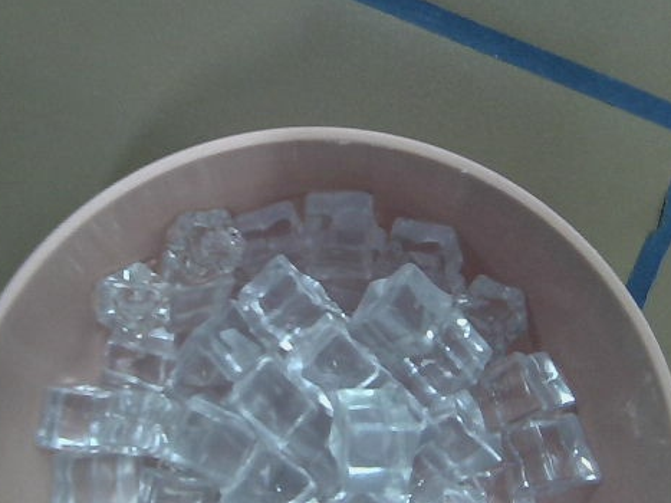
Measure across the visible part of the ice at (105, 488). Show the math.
Real size ≈ 2.7 cm
Edges: (54, 487), (137, 489)
Apparent size = √((137 − 54)² + (489 − 487)²) = 83 px
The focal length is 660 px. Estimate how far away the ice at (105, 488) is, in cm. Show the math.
Depth = focal length × real size ÷ apparent size = 660 × 2.7 ÷ 83 = 21.5 cm
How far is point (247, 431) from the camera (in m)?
0.218
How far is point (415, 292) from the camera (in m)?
0.213
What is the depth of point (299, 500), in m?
0.217
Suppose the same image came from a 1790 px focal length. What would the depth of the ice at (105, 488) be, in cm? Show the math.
Depth = focal length × real size ÷ apparent size = 1790 × 2.7 ÷ 83 = 58.2 cm
